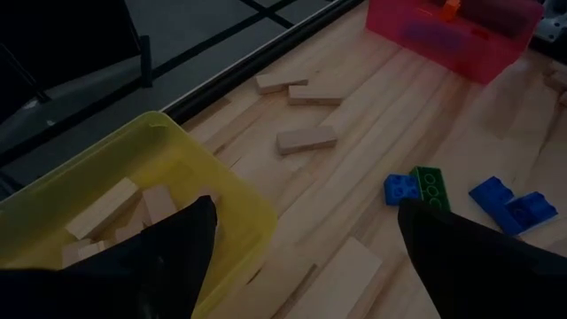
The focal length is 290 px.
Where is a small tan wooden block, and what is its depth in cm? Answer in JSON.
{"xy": [306, 96], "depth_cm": 40.7}
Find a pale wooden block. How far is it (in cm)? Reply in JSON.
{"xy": [328, 301], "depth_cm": 27.8}
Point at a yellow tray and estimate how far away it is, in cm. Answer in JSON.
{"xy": [151, 153], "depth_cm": 33.4}
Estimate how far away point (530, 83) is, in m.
0.483
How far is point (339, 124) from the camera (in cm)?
40.0
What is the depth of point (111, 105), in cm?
146.4
